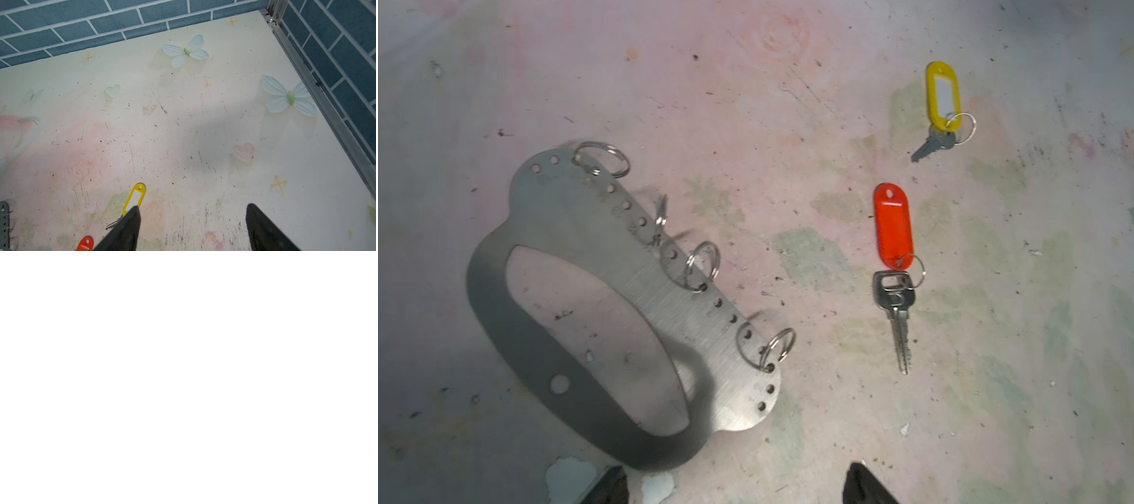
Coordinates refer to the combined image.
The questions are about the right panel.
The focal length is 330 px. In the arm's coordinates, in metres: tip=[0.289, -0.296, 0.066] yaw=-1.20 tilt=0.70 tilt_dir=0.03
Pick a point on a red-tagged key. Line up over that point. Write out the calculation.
Red-tagged key: at (892, 234)
Spot straight below the gripper: (697, 436)
Gap right in the image: about 0.108 m
Gap up in the image: about 0.095 m
Image right, in the arm's axes = (cos(yaw), sin(yaw)) = (cos(-1.20), sin(-1.20)) = (0.362, -0.932)
Image up, in the arm's axes = (-sin(yaw), cos(yaw)) = (0.932, 0.362)
Move = gap right * image right + gap up * image up = 0.108 * (0.362, -0.932) + 0.095 * (0.932, 0.362) = (0.128, -0.066) m
Target = tip + move = (0.289, -0.296) + (0.128, -0.066) = (0.417, -0.362) m
Length of the move = sqrt(0.128^2 + (-0.066)^2) = 0.144 m
Lined up to begin with (within 0.02 m)? 0.144 >= 0.02, so no
